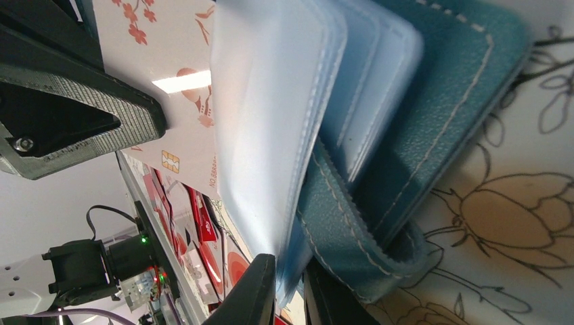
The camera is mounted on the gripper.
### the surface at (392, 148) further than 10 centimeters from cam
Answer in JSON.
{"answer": false}

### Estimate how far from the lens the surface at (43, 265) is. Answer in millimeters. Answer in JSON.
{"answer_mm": 385}

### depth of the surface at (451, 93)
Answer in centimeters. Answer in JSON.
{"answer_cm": 4.7}

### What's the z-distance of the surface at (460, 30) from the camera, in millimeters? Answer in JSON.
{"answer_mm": 44}

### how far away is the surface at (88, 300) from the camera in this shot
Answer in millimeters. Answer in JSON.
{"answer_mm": 413}

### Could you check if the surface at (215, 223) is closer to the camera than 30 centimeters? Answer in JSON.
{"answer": true}

